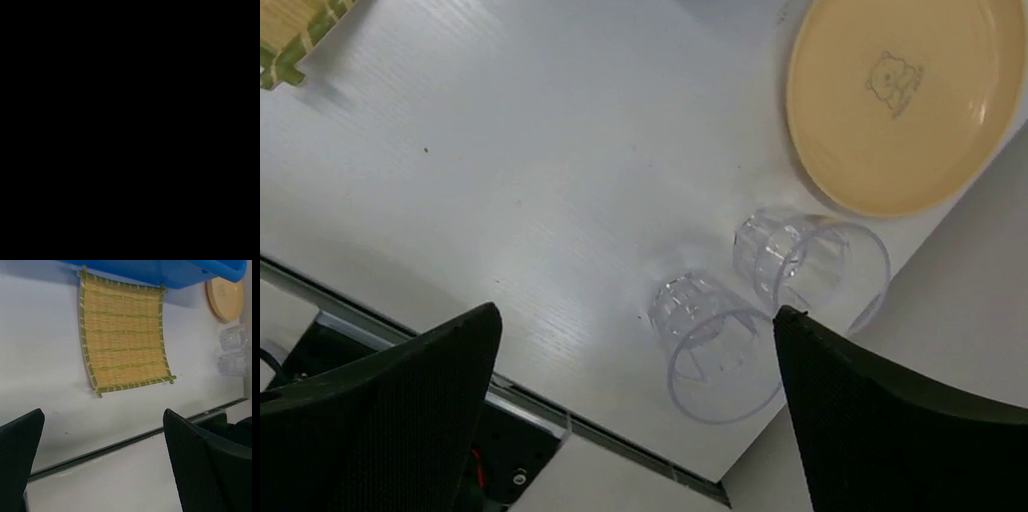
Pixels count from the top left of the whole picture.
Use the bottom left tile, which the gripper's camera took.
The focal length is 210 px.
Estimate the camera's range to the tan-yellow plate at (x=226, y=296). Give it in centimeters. ~69.0 cm
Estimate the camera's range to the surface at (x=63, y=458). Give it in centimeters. ~32.8 cm
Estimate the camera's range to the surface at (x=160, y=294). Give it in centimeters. ~46.0 cm
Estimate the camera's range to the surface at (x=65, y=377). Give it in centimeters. ~32.9 cm
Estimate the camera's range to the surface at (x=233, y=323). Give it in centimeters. ~73.2 cm
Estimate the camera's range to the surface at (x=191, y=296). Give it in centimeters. ~57.0 cm
